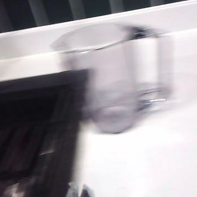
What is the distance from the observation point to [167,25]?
49.4 cm

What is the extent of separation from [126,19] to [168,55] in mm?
123

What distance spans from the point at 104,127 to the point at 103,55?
0.091m

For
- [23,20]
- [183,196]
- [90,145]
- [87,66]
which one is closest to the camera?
[183,196]

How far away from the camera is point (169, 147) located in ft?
0.799

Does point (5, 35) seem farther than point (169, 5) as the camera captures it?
Yes

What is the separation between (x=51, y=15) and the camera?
50.9 centimetres

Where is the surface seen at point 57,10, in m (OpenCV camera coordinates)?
(-0.081, -0.174, 0.504)

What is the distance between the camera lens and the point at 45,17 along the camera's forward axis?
1.677 ft

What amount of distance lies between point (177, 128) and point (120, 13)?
30.7cm

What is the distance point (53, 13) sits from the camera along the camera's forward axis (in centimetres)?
50.7

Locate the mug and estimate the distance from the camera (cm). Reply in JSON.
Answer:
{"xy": [114, 82], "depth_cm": 24.0}

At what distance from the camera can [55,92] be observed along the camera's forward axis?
0.399 metres

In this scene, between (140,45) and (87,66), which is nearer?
(87,66)

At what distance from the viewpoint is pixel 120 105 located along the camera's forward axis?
0.842 ft

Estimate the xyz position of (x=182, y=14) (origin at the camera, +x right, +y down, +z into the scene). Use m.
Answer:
(0.161, -0.160, 0.482)

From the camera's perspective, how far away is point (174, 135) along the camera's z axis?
0.839 feet

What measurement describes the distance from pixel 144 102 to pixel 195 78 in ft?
0.276
